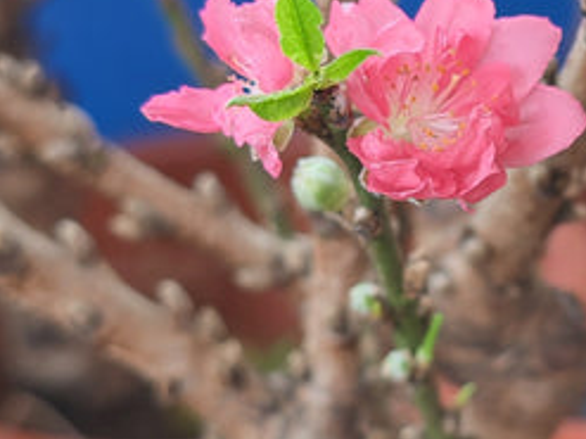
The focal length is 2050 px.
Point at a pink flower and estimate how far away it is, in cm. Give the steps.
Position in the image: (451, 91)
Endpoints: (326, 27), (561, 150)
Size in the image = √((561 - 326)² + (150 - 27)²) = 265 px
Real size ≈ 4.0 cm
Distance from the camera = focal length · real size / size in the image = 2050 · 4.0 / 265 = 30.9 cm
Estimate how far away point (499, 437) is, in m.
0.437
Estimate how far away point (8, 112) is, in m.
0.455
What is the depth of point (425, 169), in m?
0.303
